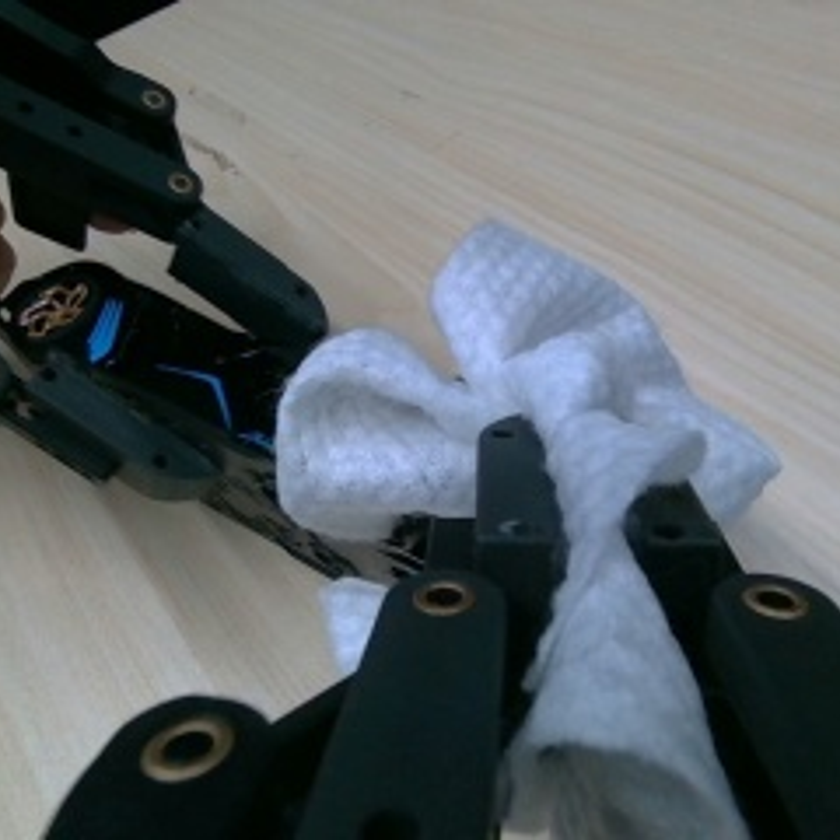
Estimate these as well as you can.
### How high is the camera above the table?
0.16 m

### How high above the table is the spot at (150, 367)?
0.05 m

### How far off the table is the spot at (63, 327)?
0.06 m

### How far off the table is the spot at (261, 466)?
0.04 m

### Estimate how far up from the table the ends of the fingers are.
0.07 m

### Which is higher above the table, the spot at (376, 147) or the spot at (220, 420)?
the spot at (220, 420)

